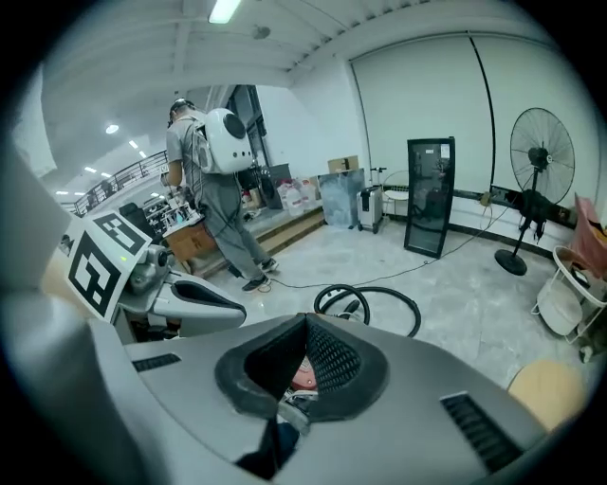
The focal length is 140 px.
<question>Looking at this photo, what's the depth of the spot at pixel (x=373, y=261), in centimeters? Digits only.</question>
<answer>135.0</answer>
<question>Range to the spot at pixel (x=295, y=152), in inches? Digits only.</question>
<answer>111.1</answer>
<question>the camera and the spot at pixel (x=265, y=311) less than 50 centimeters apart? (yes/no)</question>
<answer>no</answer>
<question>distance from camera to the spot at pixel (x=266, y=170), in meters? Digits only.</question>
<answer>2.628</answer>
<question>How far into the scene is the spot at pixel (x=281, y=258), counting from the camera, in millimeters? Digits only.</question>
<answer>1778</answer>
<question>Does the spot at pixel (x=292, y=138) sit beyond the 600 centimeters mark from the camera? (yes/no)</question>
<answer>no</answer>
